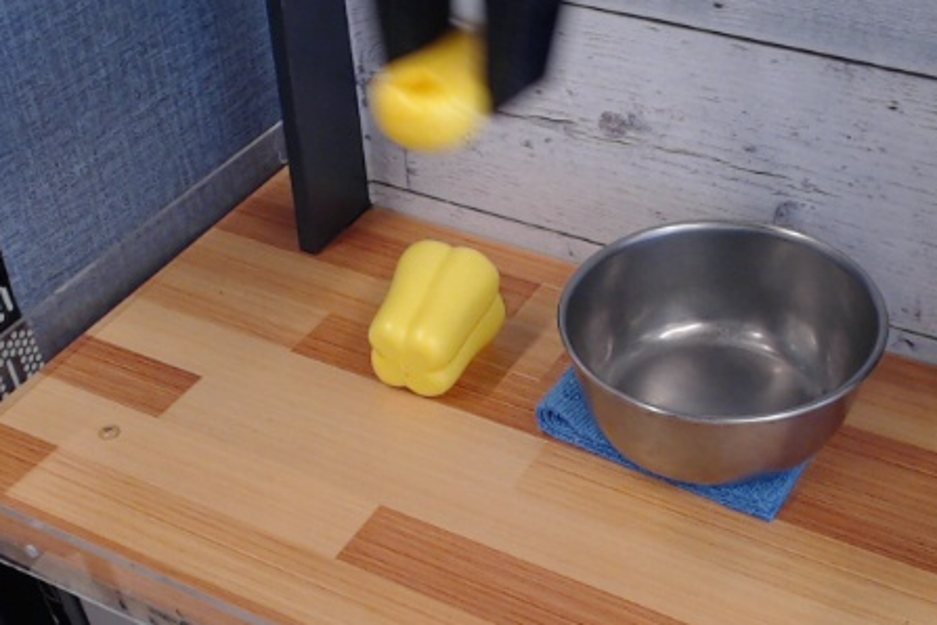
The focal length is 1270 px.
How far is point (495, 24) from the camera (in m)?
0.327
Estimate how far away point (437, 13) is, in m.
0.355
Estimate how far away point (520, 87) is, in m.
0.340
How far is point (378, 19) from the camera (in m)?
0.346
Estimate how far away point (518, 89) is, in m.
0.339
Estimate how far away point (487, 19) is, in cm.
32.8
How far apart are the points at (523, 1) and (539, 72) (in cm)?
3.6
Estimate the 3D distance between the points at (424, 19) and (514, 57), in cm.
3.6
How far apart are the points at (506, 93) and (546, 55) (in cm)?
2.1
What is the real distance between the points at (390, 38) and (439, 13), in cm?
1.8
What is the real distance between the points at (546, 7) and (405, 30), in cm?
3.8
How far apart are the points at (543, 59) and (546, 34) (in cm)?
0.7
